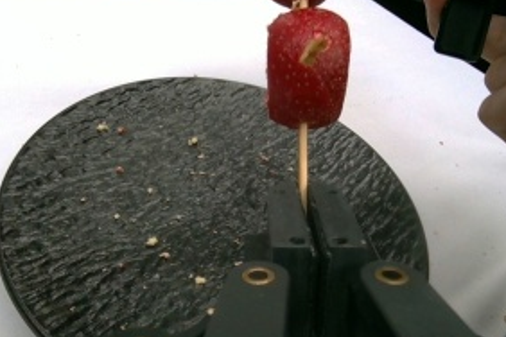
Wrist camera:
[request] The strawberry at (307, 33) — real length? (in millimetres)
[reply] At its longest, the strawberry at (307, 33) measures roughly 28 mm.
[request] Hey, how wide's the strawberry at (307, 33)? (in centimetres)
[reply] The real-world width of the strawberry at (307, 33) is close to 1.9 cm.
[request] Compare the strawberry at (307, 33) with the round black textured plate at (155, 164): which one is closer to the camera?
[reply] Comparing the strawberry at (307, 33) with the round black textured plate at (155, 164), the nearer to the camera is the strawberry.
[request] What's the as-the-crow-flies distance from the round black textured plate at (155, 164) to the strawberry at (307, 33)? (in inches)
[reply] The segment joining the round black textured plate at (155, 164) and the strawberry at (307, 33) has a length of 5.7 in.
